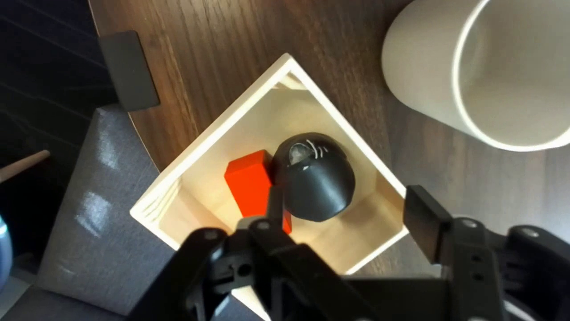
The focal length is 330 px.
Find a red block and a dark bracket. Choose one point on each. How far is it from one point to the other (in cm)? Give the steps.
Red block: at (249, 180), depth ≈ 22.9 cm
Dark bracket: at (128, 71), depth ≈ 22.3 cm
Difference in the image plane ≈ 11.1 cm
Depth difference = 22.9 - 22.3 = 0.6 cm
Straight-line distance = sqrt(difference in the image plane^2 + depth difference^2) = sqrt(11.1^2 + 0.6^2) = 11.1 cm
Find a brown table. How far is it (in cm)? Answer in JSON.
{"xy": [213, 53], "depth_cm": 22.3}
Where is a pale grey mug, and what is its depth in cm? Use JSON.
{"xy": [422, 75], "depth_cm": 16.3}
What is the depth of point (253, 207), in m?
0.234
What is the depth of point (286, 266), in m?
0.092
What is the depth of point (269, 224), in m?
0.122
